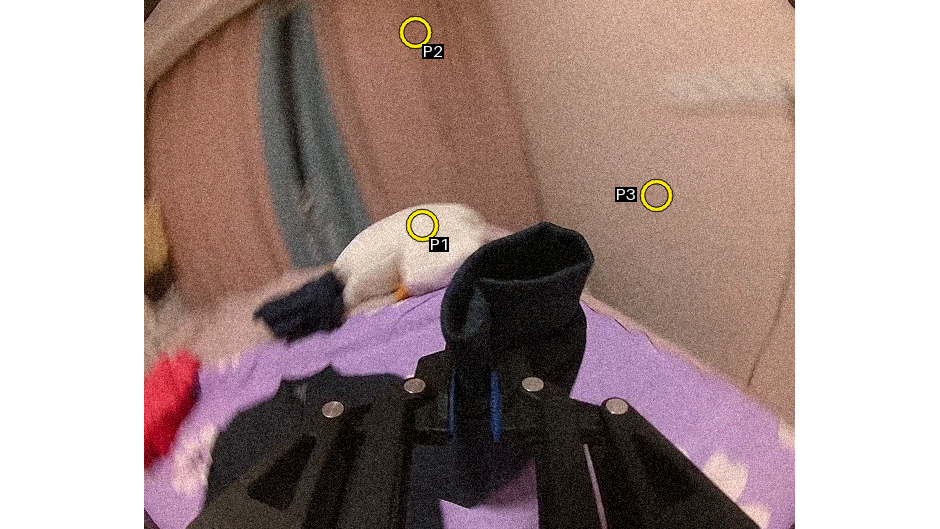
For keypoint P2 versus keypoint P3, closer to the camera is keypoint P3.
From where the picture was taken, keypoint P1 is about 78.5 centimeters away.
